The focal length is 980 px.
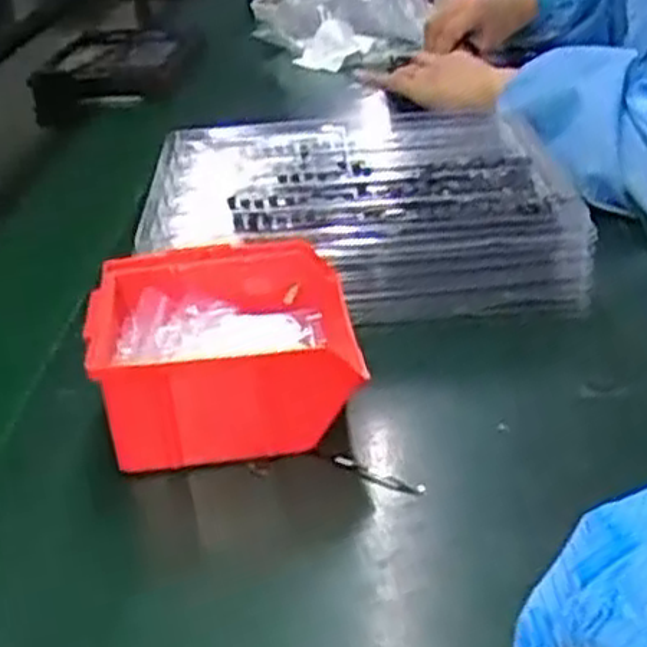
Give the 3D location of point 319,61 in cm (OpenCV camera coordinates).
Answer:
(-0.4, -30.2, 114.0)

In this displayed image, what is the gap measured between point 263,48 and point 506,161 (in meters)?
0.589

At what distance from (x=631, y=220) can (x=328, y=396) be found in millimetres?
327

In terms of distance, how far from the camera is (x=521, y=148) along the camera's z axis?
696mm

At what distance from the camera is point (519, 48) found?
1009mm

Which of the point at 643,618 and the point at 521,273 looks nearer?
the point at 643,618

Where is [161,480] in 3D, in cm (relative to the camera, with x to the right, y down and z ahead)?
(-8.2, 8.0, 50.1)

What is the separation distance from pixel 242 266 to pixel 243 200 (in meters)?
0.090

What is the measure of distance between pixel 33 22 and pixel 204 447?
108.4cm

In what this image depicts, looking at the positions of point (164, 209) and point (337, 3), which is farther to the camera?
point (337, 3)

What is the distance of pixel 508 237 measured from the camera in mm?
594

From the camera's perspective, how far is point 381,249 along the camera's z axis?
0.592 m

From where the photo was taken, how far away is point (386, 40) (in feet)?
3.901

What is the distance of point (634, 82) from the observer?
72.6 centimetres

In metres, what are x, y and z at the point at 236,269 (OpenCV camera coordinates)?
(-0.050, -0.031, 0.571)

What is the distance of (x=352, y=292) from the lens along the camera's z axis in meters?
0.578

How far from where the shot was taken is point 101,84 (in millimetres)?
1062

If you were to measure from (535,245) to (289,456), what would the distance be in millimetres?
206

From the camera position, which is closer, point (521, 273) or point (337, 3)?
point (521, 273)

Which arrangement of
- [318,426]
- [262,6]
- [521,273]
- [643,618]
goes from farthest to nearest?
1. [262,6]
2. [521,273]
3. [318,426]
4. [643,618]

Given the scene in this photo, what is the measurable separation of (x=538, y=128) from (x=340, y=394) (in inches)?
13.46

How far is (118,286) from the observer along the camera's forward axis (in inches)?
21.73

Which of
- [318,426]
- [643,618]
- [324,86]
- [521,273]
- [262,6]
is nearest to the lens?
[643,618]
